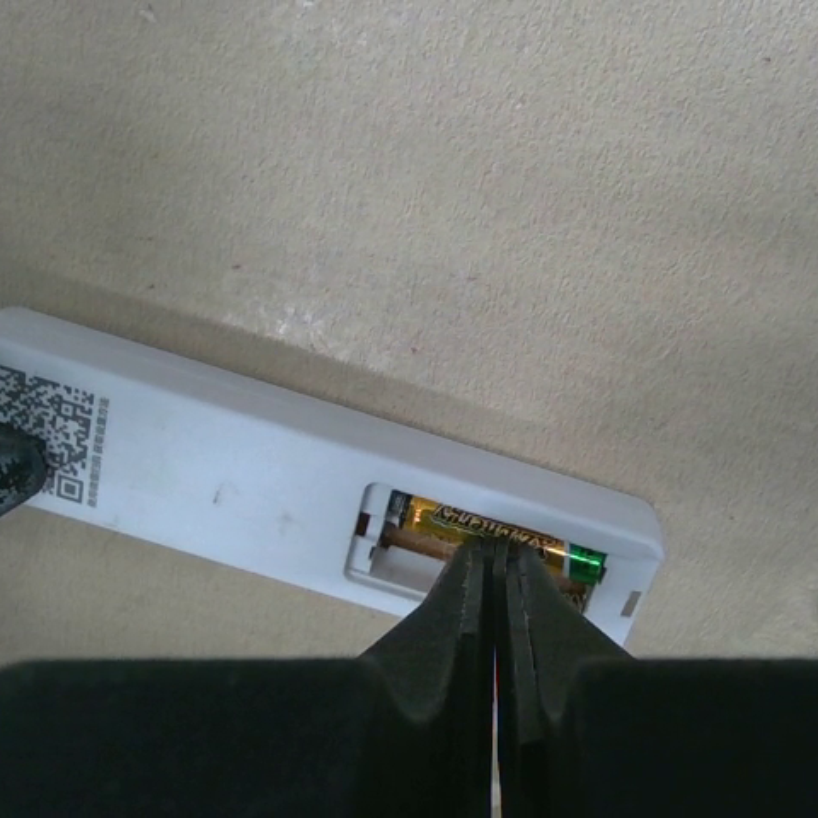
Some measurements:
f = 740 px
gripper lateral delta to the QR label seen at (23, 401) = 93 millimetres left
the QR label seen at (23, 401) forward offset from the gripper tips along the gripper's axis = 19 millimetres
